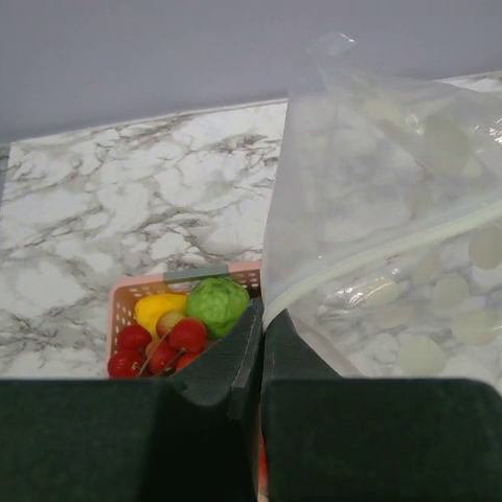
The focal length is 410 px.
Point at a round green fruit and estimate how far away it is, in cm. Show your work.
Pixel: (218, 302)
Edges: (201, 320), (237, 282)
Size in pixels = √((237 - 201)² + (320 - 282)²) = 52 px
True size ≈ 6.1 cm
Distance from the camera = focal length · true size / size in pixels = 410 · 6.1 / 52 = 48.1 cm
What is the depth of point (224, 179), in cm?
65.3
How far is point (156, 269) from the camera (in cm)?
59.0
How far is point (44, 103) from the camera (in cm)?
66.0
